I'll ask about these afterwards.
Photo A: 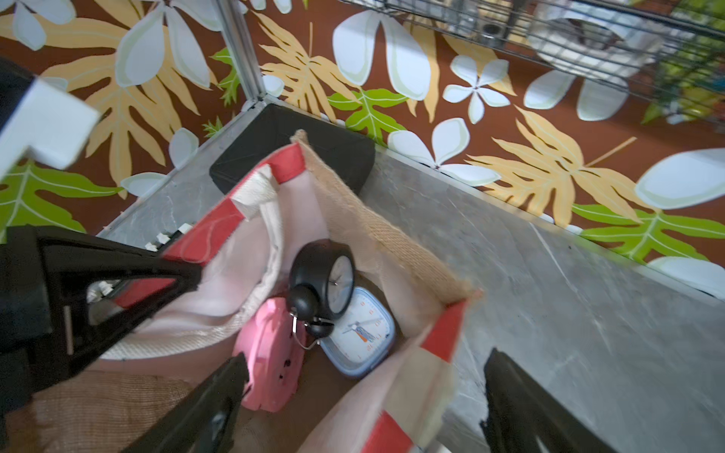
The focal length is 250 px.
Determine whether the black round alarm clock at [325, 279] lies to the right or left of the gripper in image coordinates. Left
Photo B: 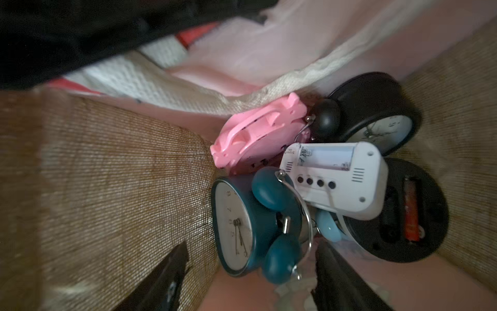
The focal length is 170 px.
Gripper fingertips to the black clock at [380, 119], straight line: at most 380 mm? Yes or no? Yes
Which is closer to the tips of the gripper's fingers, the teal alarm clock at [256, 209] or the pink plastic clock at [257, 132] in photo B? The teal alarm clock
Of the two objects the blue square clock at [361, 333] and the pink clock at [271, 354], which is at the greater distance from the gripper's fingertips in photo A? The blue square clock
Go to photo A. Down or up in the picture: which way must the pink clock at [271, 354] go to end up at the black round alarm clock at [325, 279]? Up
